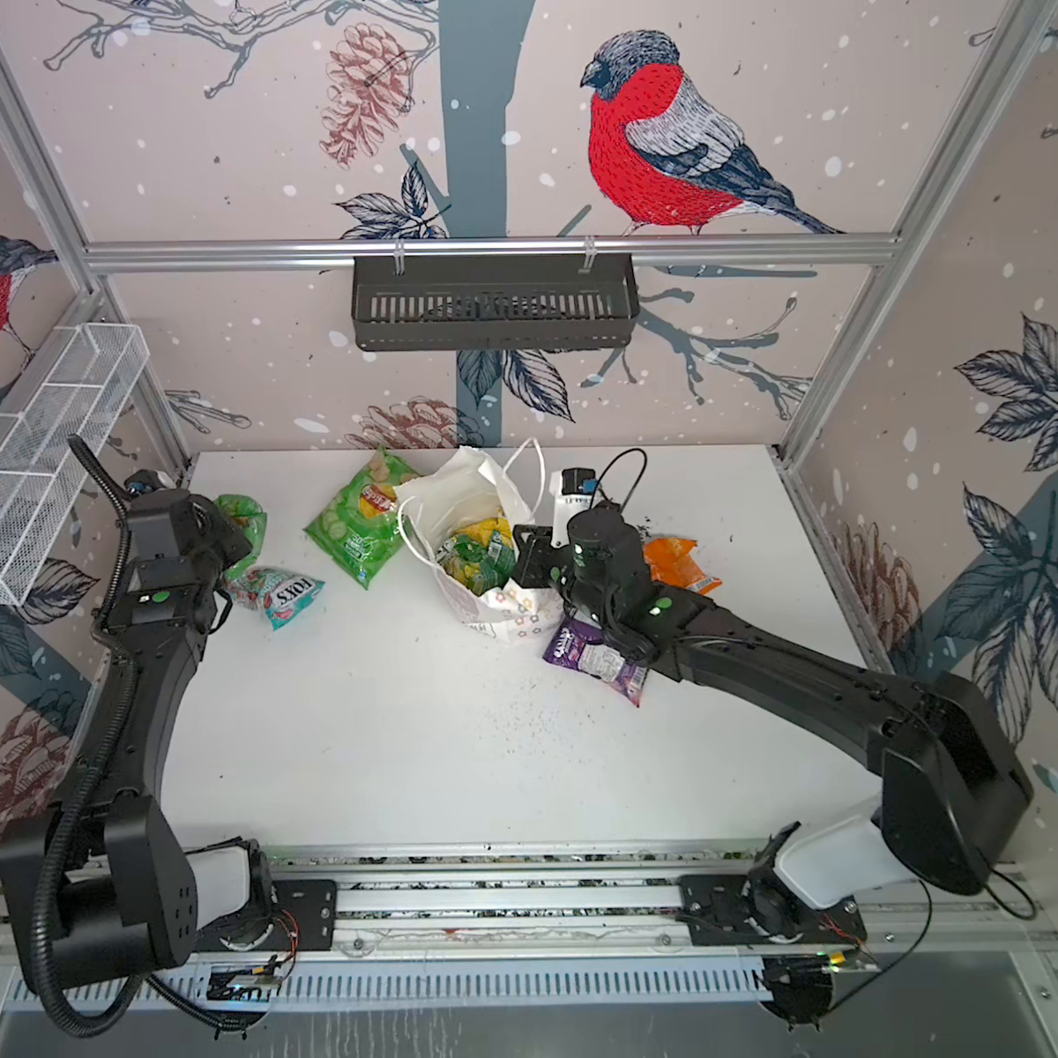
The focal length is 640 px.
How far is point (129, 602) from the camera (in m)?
0.59
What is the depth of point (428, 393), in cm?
117.8
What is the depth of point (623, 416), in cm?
121.2
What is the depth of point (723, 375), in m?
1.14
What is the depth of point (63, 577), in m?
0.93
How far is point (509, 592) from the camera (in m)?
0.81
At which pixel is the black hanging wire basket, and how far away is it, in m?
(398, 307), 0.948 m
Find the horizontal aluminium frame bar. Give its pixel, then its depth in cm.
(393, 249), 91.4 cm
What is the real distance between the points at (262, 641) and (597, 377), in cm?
72.8
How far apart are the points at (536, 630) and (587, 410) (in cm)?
46.0
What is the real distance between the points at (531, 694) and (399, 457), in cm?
45.0
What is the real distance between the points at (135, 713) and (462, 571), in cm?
53.9
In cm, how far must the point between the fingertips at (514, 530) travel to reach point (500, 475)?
7.3
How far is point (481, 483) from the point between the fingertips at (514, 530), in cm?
8.6
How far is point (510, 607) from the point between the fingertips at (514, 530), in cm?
10.2
